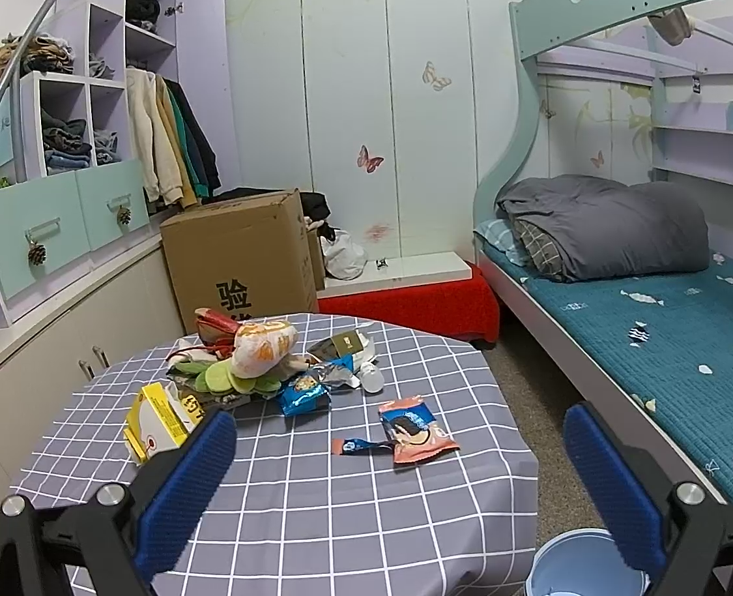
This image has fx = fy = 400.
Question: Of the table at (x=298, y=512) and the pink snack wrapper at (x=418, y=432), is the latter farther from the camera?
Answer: Yep

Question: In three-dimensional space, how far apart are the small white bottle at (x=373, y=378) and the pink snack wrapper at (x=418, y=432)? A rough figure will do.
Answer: 0.1 metres

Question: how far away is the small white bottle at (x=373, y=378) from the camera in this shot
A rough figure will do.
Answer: 0.4 metres

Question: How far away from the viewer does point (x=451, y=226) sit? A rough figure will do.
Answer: 1.9 metres

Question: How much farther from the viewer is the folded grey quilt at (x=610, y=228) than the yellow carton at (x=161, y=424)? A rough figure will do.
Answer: 1.0 metres

